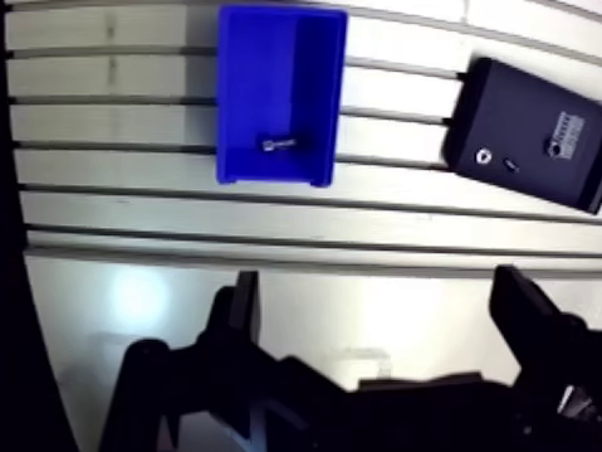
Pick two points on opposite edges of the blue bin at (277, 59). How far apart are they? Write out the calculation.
Real size: about 10.3 cm
Edge pixels: (217, 92), (341, 97)
Size in the image = sqrt((341 - 217)^2 + (97 - 92)^2) = 124 px
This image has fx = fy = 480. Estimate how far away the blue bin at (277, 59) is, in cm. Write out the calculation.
Depth = focal length * real size / size in the image = 480 * 10.3 / 124 = 39.9 cm
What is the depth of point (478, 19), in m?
0.43
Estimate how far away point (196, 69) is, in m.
0.44
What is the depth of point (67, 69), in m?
0.43
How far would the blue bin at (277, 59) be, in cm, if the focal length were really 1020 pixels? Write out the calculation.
Depth = focal length * real size / size in the image = 1020 * 10.3 / 124 = 84.7 cm
